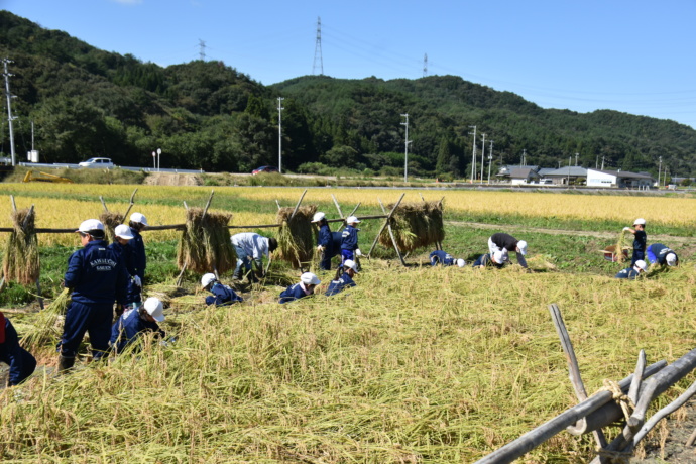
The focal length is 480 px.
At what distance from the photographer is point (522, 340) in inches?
219

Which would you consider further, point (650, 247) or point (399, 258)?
point (399, 258)

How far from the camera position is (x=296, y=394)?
414 centimetres

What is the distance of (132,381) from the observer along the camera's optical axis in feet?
13.5

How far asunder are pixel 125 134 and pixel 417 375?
60749 mm

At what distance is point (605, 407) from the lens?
3129 mm

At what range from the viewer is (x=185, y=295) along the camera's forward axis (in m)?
8.64

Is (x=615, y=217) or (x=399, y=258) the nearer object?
(x=399, y=258)

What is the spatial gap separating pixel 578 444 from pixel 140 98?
82.9 metres

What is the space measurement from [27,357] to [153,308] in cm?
125

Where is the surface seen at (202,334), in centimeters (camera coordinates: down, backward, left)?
(107, -506, 152)

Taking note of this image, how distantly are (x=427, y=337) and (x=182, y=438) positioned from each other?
3044mm

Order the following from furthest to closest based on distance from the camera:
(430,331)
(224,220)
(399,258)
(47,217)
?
(47,217) → (399,258) → (224,220) → (430,331)

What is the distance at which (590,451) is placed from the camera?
11.9ft

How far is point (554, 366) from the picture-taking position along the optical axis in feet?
16.3

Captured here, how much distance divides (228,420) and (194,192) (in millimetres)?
30744

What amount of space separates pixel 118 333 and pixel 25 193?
84.3ft

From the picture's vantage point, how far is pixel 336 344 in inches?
207

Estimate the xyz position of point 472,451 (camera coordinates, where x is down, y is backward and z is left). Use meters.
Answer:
(1.57, -3.46, -0.89)

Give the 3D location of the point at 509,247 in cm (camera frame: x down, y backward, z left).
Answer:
(33, -1012, -339)

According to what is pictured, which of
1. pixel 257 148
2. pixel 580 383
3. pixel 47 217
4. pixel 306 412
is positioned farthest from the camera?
pixel 257 148

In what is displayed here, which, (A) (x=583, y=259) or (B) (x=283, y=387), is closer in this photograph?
(B) (x=283, y=387)

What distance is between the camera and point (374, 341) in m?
5.59
